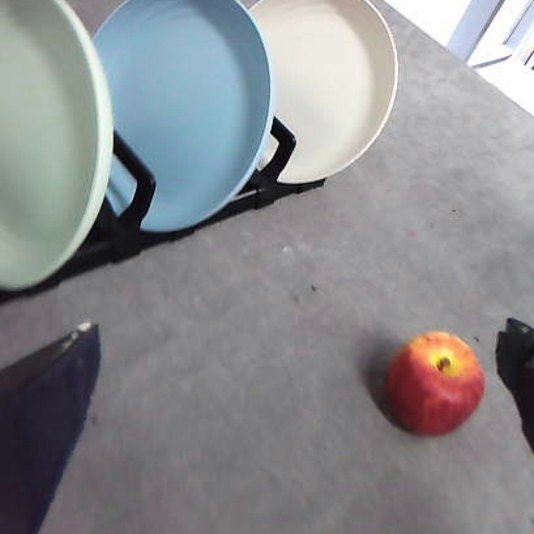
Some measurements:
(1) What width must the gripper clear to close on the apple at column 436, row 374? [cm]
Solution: about 7.6 cm
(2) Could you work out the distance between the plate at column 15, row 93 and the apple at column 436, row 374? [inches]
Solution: about 14.2 in
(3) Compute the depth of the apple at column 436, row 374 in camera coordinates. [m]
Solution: about 0.422 m
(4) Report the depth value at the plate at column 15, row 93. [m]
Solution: about 0.425 m
